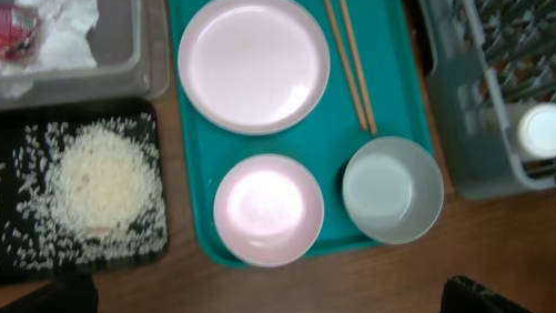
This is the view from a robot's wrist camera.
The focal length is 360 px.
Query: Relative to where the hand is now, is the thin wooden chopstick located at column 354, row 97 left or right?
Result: right
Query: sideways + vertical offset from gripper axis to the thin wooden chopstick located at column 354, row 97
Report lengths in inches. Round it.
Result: right 4 and down 2
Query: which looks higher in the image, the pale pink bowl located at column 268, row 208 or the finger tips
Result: The pale pink bowl located at column 268, row 208.
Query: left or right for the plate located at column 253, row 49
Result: left
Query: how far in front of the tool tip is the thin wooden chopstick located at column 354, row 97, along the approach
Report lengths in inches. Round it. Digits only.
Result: 15
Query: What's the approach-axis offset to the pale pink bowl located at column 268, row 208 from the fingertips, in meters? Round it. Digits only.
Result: 0.30
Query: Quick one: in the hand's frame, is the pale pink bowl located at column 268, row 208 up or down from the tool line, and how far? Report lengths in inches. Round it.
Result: down 7
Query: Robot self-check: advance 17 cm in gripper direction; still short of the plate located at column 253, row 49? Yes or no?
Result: Yes.
